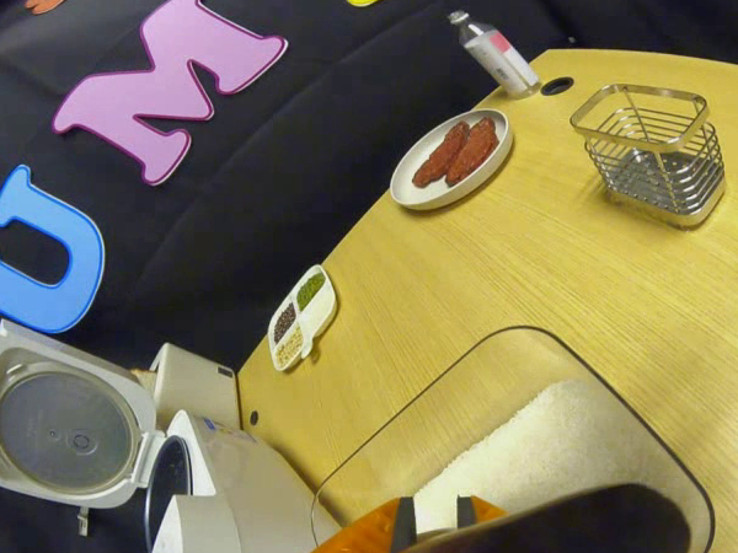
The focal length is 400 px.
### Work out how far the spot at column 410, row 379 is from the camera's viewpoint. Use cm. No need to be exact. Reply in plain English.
Seen from the camera, the spot at column 410, row 379 lies at a depth of 37 cm.

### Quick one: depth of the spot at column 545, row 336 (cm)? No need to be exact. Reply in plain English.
The spot at column 545, row 336 appears at a camera distance of 29 cm.

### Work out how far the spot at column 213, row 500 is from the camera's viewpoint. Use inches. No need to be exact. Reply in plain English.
The distance from the camera to the spot at column 213, row 500 is 9 in.

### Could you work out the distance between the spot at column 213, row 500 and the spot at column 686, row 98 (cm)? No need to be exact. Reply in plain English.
The actual distance between the spot at column 213, row 500 and the spot at column 686, row 98 is close to 47 cm.

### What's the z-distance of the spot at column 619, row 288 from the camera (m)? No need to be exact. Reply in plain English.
Seen from the camera, the spot at column 619, row 288 lies at a depth of 0.26 m.

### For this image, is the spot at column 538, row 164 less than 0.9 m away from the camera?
yes

